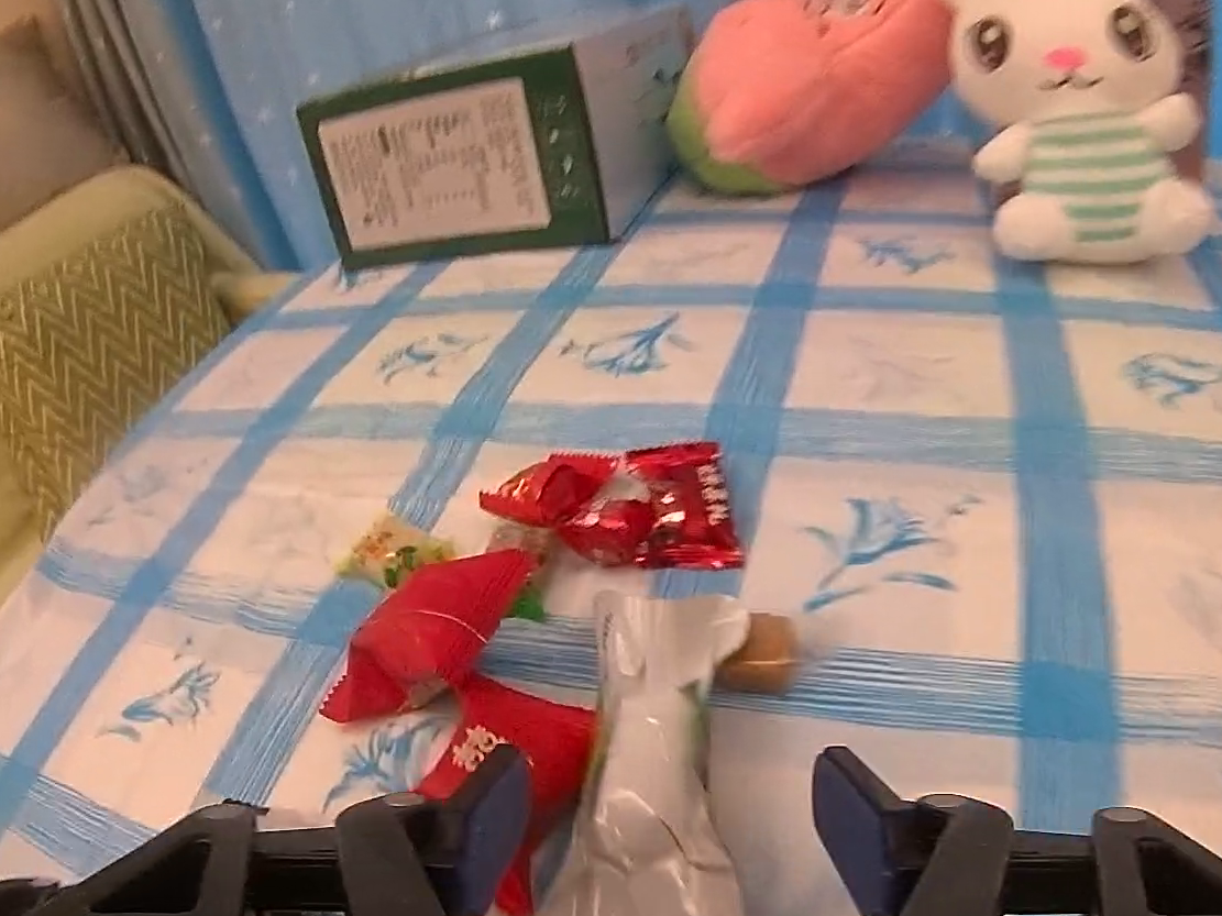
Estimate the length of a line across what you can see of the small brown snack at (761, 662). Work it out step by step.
Real size ≈ 2.4 cm
Edges: (744, 692), (789, 618)
Apparent size = sqrt((789 - 744)^2 + (692 - 618)^2) = 87 px
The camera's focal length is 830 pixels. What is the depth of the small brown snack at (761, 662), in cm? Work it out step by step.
Depth = focal length * real size / apparent size = 830 * 2.4 / 87 = 22.9 cm
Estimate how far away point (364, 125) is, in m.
0.448
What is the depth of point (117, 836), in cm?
22.4
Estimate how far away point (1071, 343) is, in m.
0.327
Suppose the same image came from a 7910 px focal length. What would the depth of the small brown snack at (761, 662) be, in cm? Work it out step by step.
Depth = focal length * real size / apparent size = 7910 * 2.4 / 87 = 218.2 cm
